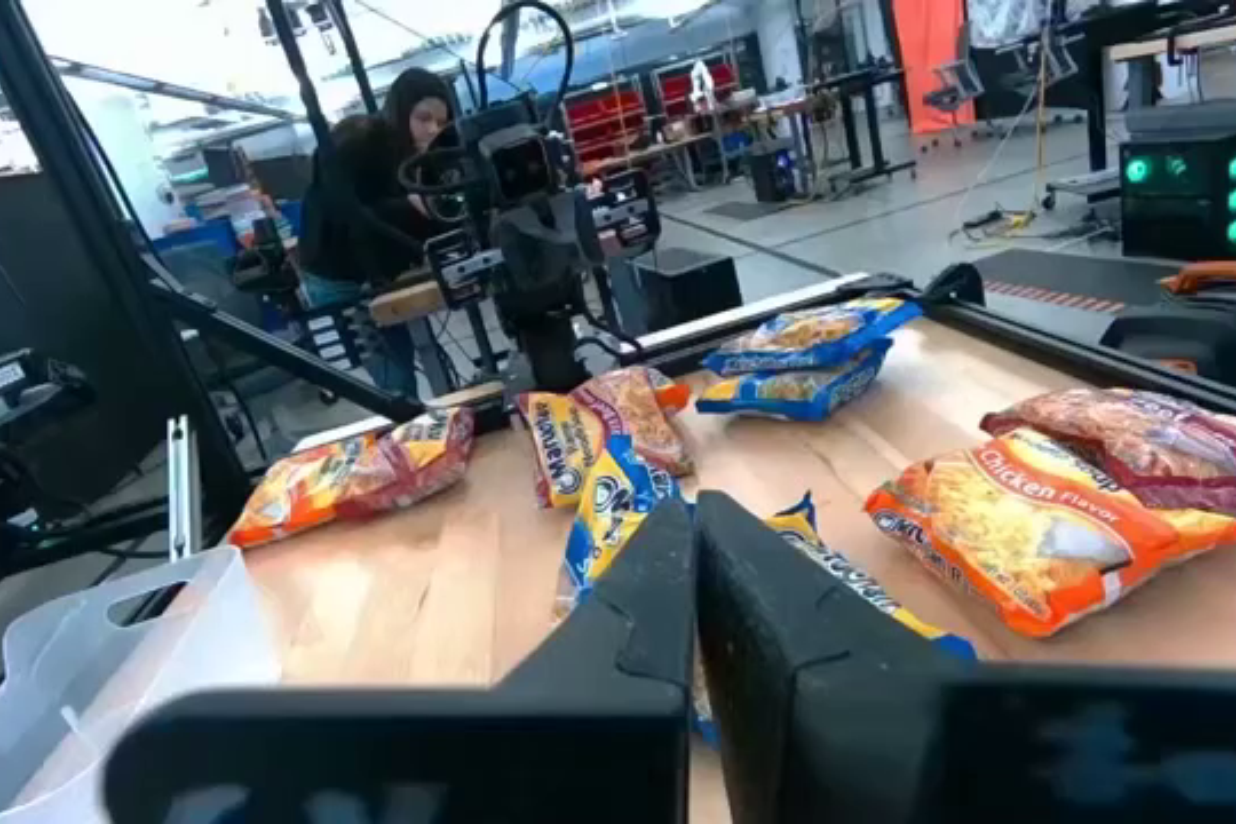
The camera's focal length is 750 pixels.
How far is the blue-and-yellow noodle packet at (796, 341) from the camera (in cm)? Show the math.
Real size ≈ 17.0 cm
Opposite edges: (702, 360), (911, 320)
Size in the image = √((911 − 702)² + (360 − 320)²) = 213 px
Distance = focal length × real size / size in the image = 750 × 17.0 / 213 = 59.9 cm
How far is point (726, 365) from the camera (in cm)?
62.4
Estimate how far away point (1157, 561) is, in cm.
30.5
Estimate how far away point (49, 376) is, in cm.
78.2
